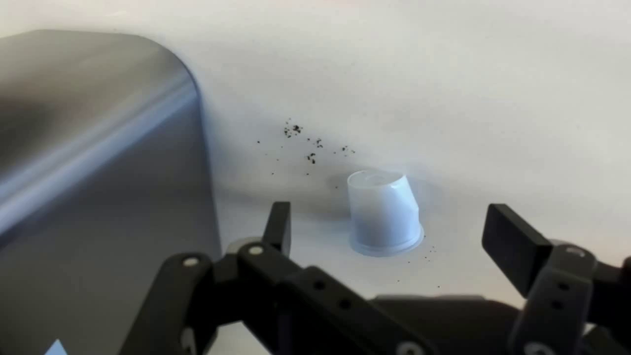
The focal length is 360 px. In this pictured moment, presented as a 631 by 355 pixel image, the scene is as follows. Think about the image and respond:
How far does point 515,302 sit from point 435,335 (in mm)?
272

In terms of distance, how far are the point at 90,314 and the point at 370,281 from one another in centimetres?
21.6

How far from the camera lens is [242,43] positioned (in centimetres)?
21.3

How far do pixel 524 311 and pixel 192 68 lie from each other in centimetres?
21.4

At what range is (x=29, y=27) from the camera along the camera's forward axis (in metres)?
0.220

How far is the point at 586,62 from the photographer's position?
0.202 m

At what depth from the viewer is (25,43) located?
187mm

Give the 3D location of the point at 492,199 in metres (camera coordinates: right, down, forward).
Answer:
(0.123, 0.014, 0.255)

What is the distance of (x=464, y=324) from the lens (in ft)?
0.285

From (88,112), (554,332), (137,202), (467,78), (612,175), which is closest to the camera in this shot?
(554,332)

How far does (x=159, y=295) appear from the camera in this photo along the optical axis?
3.67 inches

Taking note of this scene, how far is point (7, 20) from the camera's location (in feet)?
0.718

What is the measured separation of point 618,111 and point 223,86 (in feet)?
0.785

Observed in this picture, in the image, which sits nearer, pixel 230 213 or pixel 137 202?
pixel 137 202

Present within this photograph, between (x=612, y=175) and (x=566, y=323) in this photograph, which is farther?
(x=612, y=175)

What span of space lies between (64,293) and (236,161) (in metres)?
0.144

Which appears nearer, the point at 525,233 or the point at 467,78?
the point at 525,233

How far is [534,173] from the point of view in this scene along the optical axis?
0.791 feet

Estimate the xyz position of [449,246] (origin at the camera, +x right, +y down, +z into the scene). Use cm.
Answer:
(10.2, 5.3, 28.0)

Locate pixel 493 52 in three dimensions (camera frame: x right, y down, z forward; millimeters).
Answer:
(99, -71, 204)

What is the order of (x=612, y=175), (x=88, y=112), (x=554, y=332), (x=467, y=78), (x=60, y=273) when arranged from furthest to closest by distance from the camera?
(x=612, y=175) > (x=467, y=78) > (x=88, y=112) > (x=60, y=273) > (x=554, y=332)

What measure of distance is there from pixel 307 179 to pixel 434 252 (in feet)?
0.384

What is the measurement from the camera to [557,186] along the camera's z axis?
24.4 cm
